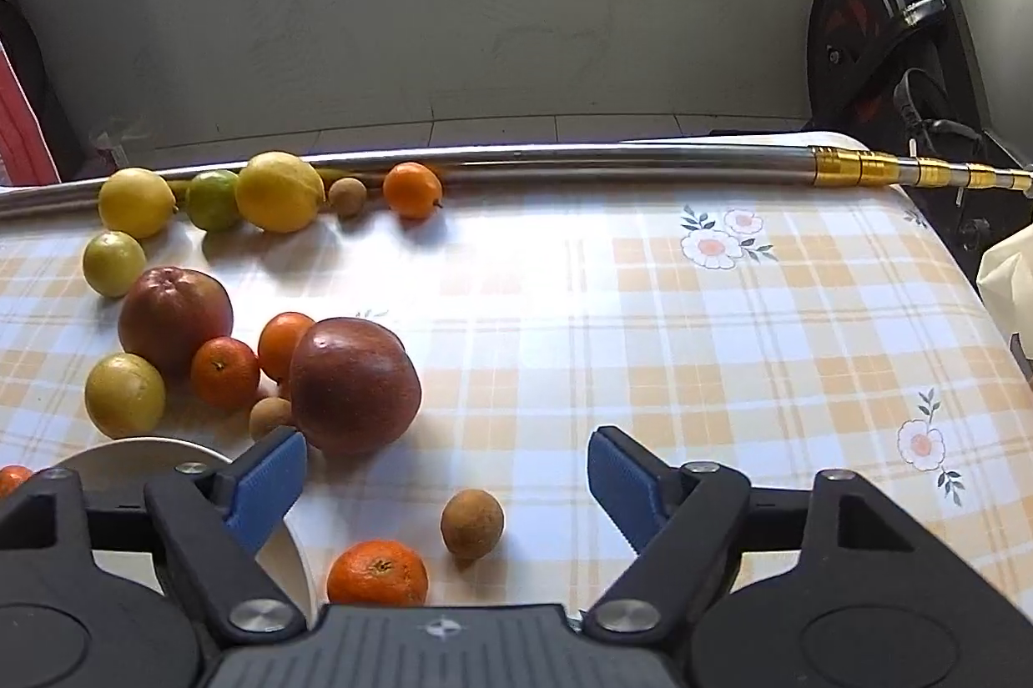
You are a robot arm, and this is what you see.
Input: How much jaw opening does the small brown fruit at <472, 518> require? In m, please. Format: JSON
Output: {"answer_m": 0.026}
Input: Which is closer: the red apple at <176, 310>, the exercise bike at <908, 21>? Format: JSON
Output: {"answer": "red apple"}
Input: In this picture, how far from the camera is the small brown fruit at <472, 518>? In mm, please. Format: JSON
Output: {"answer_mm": 239}
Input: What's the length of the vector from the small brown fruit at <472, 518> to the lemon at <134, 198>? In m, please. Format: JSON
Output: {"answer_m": 0.349}
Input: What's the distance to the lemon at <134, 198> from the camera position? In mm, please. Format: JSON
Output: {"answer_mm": 429}
